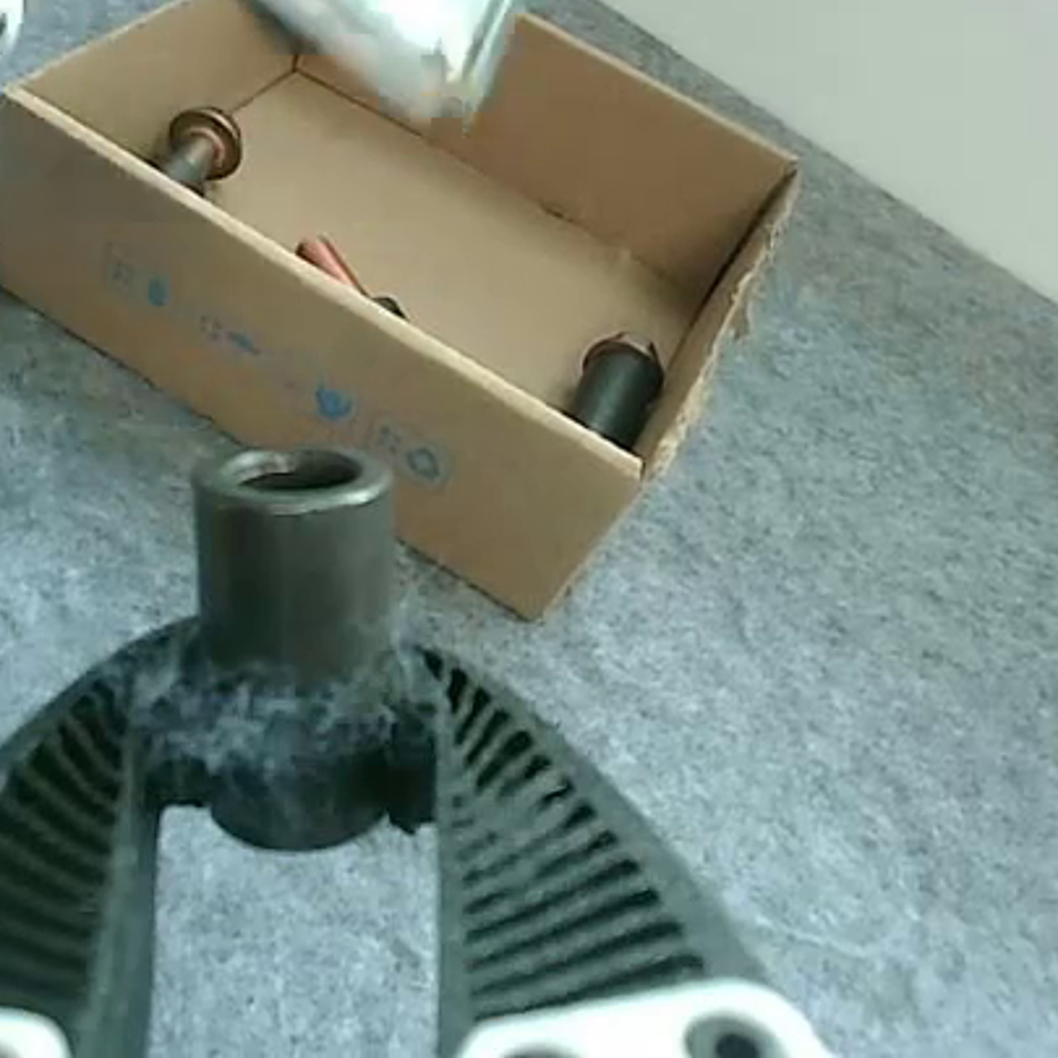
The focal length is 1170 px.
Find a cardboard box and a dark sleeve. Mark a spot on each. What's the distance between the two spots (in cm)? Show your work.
Cardboard box: at (288, 364), depth: about 24.1 cm
Dark sleeve: at (288, 562), depth: about 10.0 cm
Difference in the image plane: about 2.7 cm
Depth difference = 24.1 - 10.0 = 14.1 cm
Total distance = sqrt(difference in the image plane^2 + depth difference^2) = sqrt(2.7^2 + 14.1^2) = 14.4 cm
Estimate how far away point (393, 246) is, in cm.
33.0
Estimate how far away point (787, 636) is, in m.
0.276
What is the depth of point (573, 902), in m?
0.087
